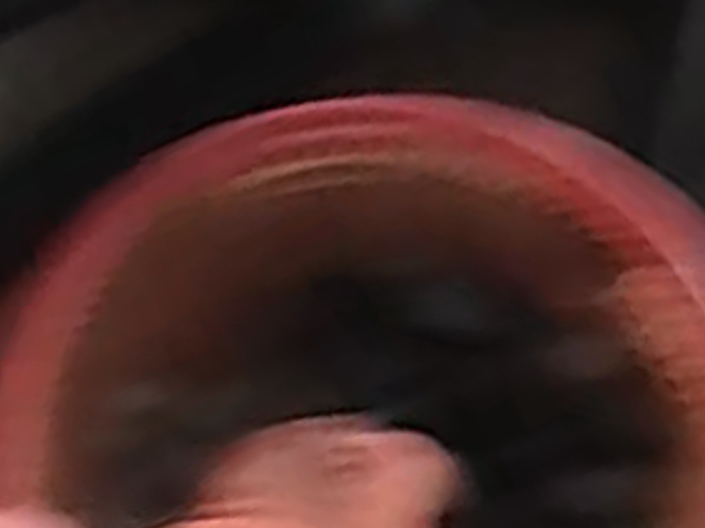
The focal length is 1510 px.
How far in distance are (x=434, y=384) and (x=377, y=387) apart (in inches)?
1.01

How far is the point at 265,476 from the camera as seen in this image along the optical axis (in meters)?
0.57

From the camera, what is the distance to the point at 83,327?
60.5 centimetres

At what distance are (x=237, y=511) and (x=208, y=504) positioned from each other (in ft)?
0.05

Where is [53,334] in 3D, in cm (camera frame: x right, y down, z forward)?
(-11.3, 2.7, 56.8)

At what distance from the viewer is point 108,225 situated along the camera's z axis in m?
0.59

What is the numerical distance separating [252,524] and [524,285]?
0.523ft

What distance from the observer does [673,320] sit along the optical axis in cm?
60.8

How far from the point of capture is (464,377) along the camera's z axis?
64.0 centimetres

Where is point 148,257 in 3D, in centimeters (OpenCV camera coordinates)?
(-8.2, -0.2, 60.9)

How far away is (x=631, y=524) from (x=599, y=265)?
10.7cm

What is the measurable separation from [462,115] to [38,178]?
7.60 inches

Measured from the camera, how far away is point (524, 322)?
628 millimetres

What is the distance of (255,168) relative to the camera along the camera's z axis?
0.61m

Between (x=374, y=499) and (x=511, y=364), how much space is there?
0.12 meters

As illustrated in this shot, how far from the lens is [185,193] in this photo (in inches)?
23.88

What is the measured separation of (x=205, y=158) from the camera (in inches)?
23.77

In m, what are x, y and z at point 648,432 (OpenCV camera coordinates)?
(0.128, 0.073, 0.650)
